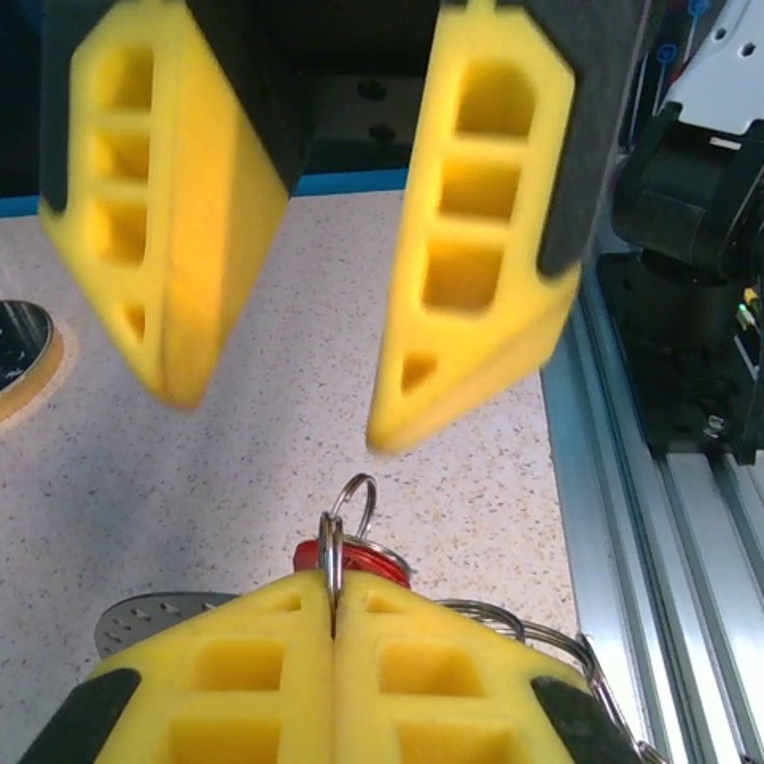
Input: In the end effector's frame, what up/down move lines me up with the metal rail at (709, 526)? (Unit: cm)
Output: 14.2 down
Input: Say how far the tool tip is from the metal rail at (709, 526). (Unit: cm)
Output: 30.8
